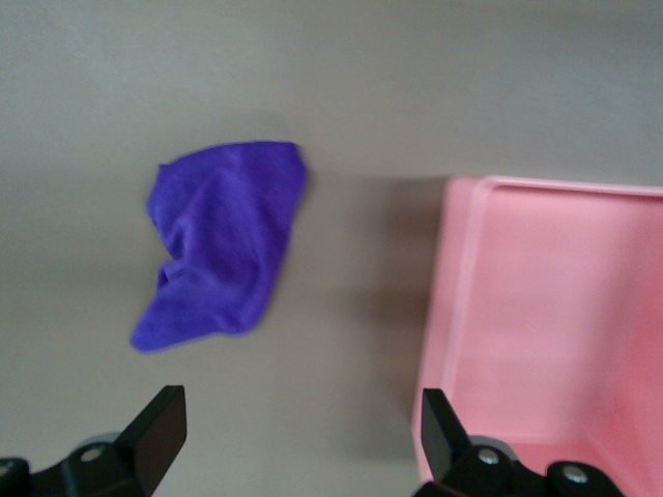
Prompt: How far is the cloth at x=223, y=243 from me, looking through this camera? Roughly is fine. Reply in plain English.
Response: The distance between the lens and the cloth at x=223, y=243 is 37 cm.

Prompt: Tell which is farther away: the spot at x=298, y=403 or the spot at x=336, y=198. Reply in plain English.
Response: Between the spot at x=336, y=198 and the spot at x=298, y=403, the one that lies farther from the camera is the spot at x=298, y=403.

Prompt: Need depth of the spot at x=437, y=289 from the camera. Roughly is fine. Reply in plain English.
Response: From the viewpoint of this photo, the spot at x=437, y=289 is 39 cm away.

